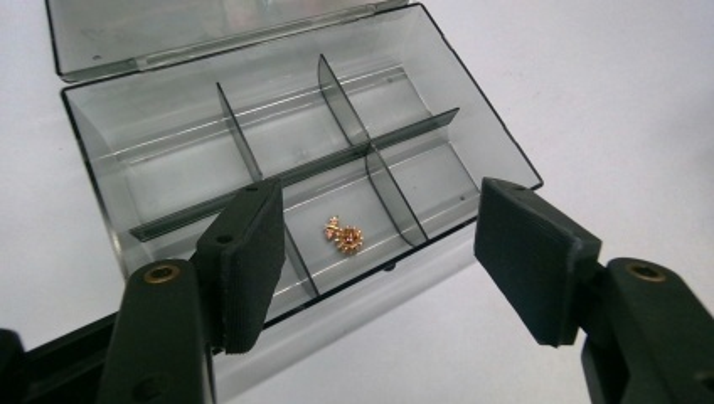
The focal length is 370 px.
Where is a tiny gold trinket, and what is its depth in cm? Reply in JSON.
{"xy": [342, 234], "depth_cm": 19.1}
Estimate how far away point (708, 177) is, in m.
0.27
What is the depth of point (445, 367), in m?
0.18
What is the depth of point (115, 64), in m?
0.16
